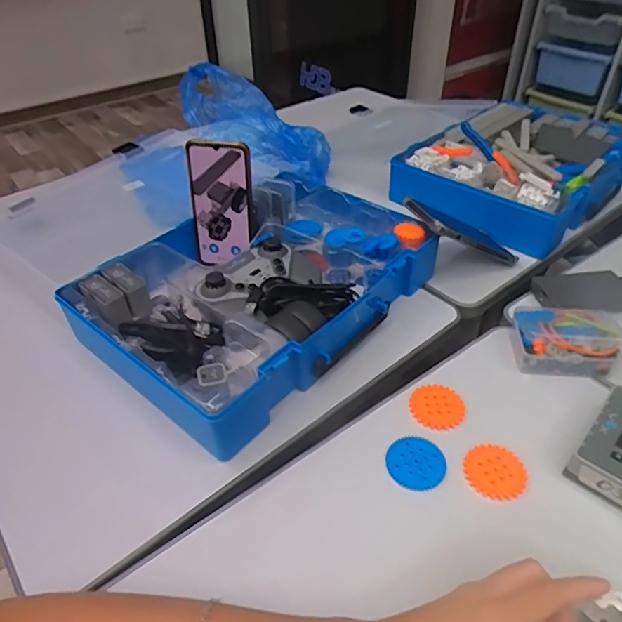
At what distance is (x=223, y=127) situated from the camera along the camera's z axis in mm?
862

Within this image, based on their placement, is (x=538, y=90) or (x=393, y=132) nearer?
(x=393, y=132)

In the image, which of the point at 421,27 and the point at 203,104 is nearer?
the point at 203,104

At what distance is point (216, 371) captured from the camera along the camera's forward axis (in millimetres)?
447

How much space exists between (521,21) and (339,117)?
1384 millimetres

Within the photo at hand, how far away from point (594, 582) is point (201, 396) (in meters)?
0.306

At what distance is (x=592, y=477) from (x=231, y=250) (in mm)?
461

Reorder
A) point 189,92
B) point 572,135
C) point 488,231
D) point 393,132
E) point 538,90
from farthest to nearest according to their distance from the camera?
point 538,90 → point 393,132 → point 189,92 → point 572,135 → point 488,231

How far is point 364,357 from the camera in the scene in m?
0.539

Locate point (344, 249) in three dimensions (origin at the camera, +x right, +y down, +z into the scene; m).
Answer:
(0.039, -0.071, 0.584)

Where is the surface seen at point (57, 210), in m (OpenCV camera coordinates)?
(-0.365, -0.145, 0.727)

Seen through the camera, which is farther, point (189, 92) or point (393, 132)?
point (393, 132)

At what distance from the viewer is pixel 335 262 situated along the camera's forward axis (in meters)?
0.598

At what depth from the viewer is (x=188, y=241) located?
65.2 centimetres

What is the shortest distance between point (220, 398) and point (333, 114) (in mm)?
839

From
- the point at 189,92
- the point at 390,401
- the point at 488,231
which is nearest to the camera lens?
the point at 390,401

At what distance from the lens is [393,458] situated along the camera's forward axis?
0.444 m

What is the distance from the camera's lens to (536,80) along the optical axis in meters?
2.057

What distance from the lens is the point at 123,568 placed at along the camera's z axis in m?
0.382

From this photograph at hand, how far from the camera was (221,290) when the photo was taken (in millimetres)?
548

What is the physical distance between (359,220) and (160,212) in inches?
13.31

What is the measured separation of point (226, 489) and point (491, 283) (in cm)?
41.2

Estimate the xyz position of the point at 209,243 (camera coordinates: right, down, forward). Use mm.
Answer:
(-131, -87, 649)
